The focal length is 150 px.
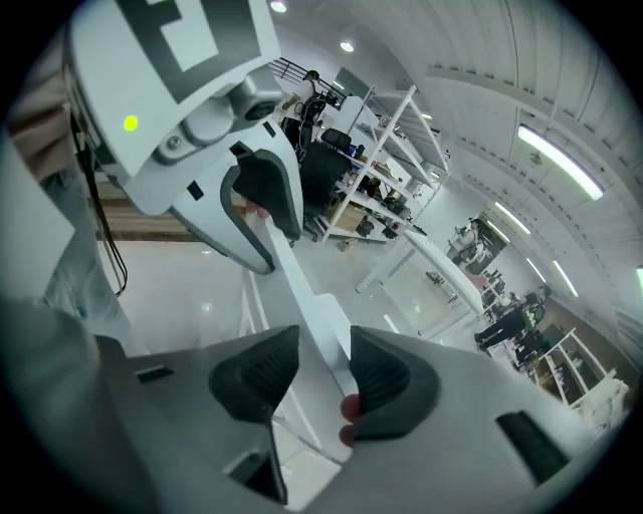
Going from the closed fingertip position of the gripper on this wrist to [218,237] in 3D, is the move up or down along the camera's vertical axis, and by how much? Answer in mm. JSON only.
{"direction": "up", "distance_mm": 61}

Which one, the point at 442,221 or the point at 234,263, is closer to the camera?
the point at 234,263

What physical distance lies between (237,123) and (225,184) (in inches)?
1.51

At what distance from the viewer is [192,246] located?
98.6 centimetres

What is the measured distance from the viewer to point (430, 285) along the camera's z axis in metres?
2.682

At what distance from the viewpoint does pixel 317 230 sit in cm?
202.6

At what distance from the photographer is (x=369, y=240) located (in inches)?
109.47

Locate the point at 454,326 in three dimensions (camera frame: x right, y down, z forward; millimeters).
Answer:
(928, 535, 801)

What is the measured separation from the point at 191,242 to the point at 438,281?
14.514 ft

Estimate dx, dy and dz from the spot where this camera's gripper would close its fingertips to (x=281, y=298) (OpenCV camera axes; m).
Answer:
(-0.030, -0.011, 0.020)

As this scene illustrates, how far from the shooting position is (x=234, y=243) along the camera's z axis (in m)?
0.089

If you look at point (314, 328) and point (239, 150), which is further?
point (314, 328)

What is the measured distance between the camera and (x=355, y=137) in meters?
4.535

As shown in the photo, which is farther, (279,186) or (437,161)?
(437,161)

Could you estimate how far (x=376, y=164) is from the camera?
1588 millimetres

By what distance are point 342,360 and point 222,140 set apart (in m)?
0.169

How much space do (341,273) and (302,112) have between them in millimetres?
2361

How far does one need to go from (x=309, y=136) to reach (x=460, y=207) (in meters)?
6.152

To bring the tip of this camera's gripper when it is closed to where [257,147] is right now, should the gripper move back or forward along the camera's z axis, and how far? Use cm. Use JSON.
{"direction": "back", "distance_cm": 2.1}

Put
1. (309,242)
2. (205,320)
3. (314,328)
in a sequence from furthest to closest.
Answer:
(309,242)
(205,320)
(314,328)

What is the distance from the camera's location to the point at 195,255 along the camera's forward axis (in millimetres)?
955

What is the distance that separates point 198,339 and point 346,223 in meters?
1.897

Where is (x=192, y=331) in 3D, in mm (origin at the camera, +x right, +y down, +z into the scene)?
(-729, 448, 621)

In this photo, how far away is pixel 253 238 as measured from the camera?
0.103 metres

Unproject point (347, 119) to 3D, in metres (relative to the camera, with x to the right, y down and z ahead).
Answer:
(1.042, -5.838, 5.388)

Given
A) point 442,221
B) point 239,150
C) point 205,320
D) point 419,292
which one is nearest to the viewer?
point 239,150

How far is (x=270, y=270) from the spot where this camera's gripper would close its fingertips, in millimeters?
59
